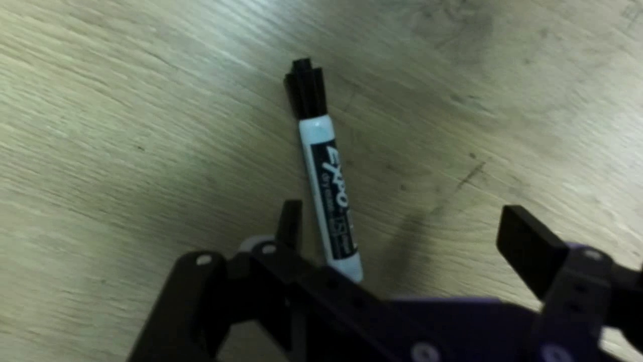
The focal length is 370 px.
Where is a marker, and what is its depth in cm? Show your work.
Pixel: (329, 193)
Opposite edges: (308, 175), (341, 168)
Span in the image = sqrt((341 - 308)^2 + (175 - 168)^2) = 34 px
Actual span: about 1.8 cm
Distance = focal length * actual span / span in the image = 370 * 1.8 / 34 = 19.6 cm
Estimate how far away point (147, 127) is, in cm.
19.1
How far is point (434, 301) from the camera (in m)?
0.097
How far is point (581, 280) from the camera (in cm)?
9.6
